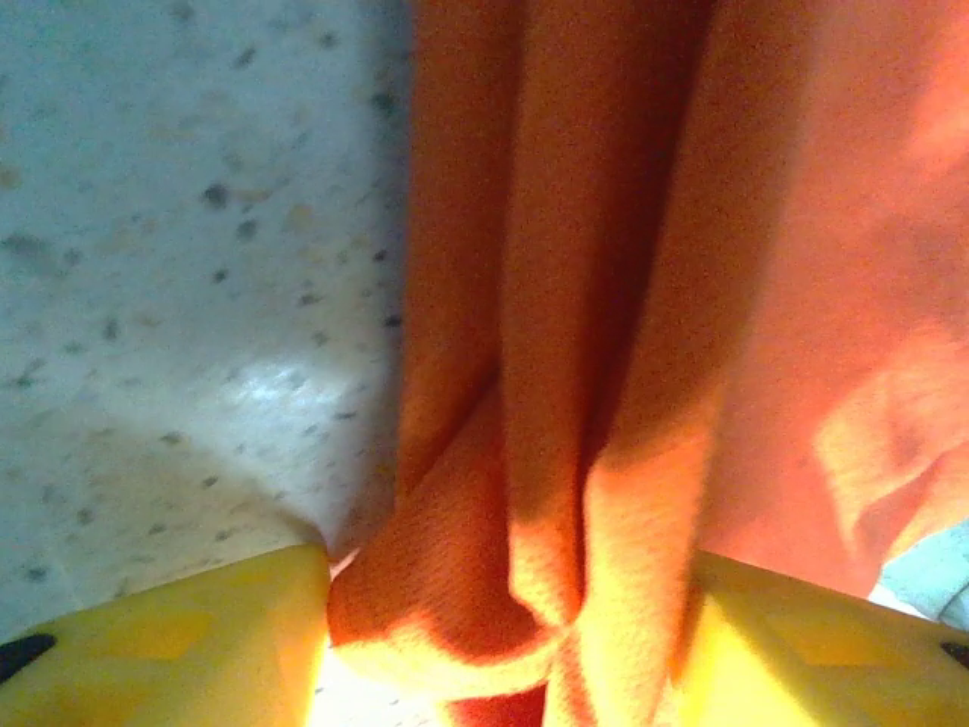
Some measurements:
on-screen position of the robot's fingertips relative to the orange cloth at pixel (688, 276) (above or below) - Below.
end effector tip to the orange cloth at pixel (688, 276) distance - 2.2 inches.
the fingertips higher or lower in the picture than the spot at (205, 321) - Lower.
